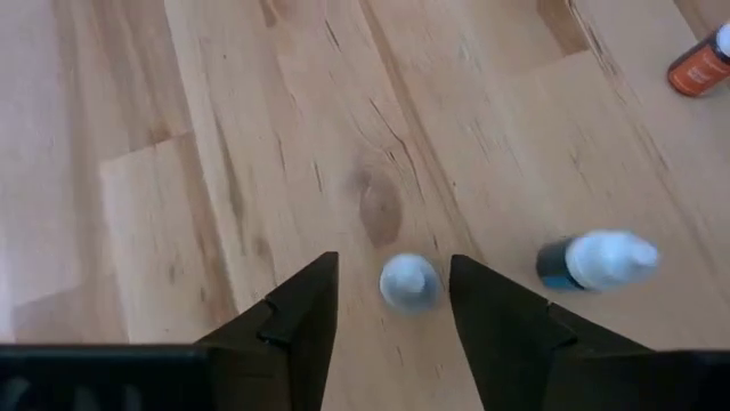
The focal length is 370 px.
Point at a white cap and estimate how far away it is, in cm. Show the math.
Position in the image: (408, 277)
Opposite edges: (380, 283), (438, 283)
Size in the image = 438 − 380 = 58 px
True size ≈ 1.6 cm
Depth = focal length × true size / size in the image = 370 × 1.6 / 58 = 10.2 cm
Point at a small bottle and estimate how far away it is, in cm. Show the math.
Position in the image: (605, 260)
Opposite edges: (598, 231), (598, 290)
Size in the image = 290 − 231 = 59 px
True size ≈ 1.7 cm
Depth = focal length × true size / size in the image = 370 × 1.7 / 59 = 10.7 cm
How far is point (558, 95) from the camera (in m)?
0.15
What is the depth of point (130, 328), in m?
0.14
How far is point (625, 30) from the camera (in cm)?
16.0
